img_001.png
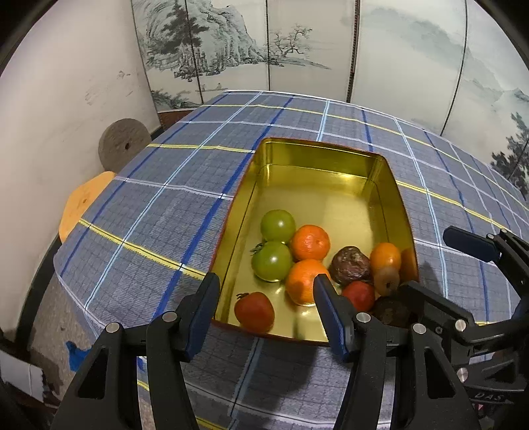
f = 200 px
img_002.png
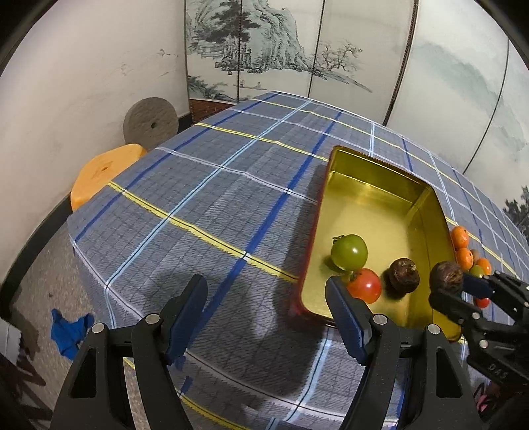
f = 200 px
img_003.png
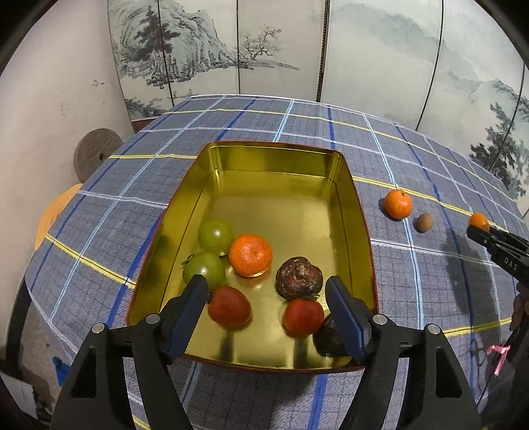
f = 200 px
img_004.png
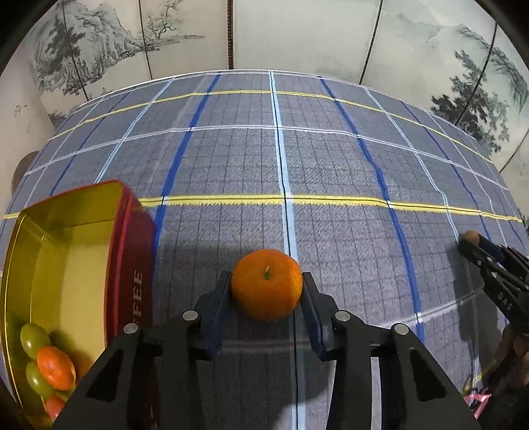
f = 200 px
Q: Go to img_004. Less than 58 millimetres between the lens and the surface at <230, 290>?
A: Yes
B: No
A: B
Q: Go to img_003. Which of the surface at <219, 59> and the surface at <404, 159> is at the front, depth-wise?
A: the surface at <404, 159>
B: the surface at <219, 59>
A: A
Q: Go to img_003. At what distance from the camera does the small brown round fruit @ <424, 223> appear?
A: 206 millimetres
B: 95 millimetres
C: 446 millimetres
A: A
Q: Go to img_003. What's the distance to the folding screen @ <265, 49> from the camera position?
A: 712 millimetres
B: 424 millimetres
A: A
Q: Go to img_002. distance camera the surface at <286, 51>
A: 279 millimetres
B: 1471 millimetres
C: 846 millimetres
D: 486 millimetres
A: C
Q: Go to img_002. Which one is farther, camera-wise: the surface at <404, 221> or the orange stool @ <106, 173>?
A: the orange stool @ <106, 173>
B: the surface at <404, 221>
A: A
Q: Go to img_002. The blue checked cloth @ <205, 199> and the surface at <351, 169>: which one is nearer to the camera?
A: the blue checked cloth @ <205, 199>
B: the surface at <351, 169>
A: A
